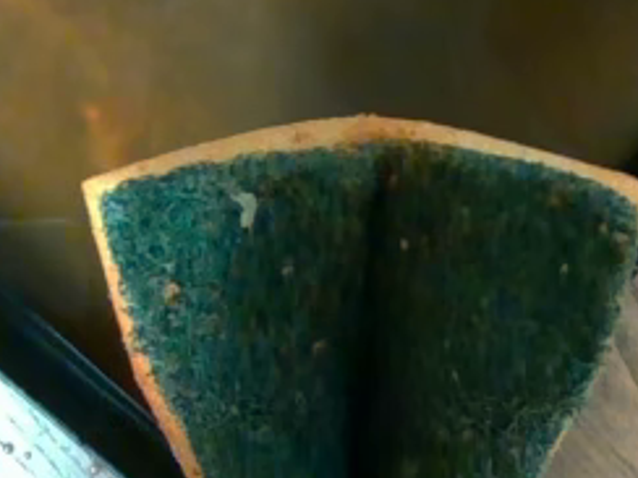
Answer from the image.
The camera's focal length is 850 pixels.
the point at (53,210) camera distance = 21.3cm.
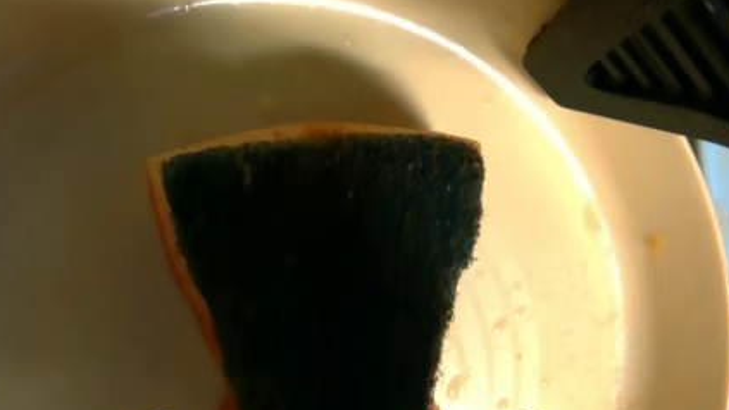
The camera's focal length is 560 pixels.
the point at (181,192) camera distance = 7.2cm.
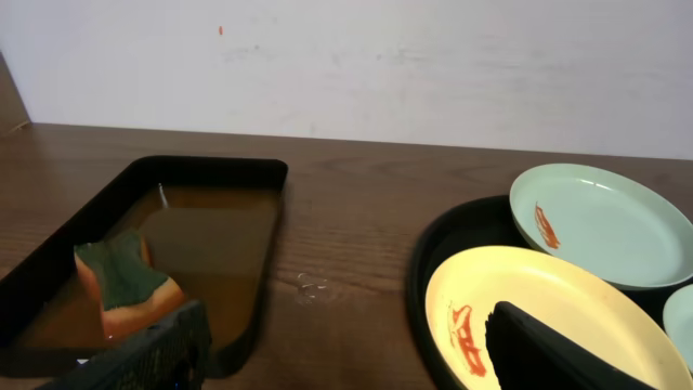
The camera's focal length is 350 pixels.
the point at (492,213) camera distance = 41.4cm.
